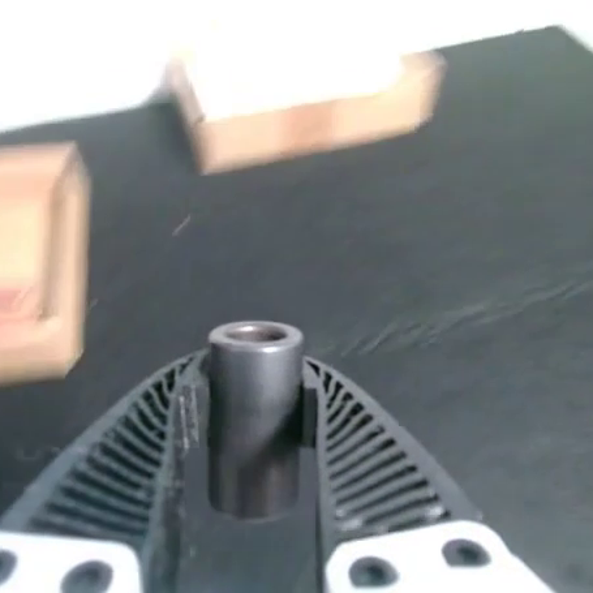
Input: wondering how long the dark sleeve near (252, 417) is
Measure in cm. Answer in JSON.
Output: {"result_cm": 4.1}
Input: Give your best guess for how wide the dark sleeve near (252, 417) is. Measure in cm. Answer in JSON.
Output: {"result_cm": 1.7}
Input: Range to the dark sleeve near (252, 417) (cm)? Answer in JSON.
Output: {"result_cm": 12.0}
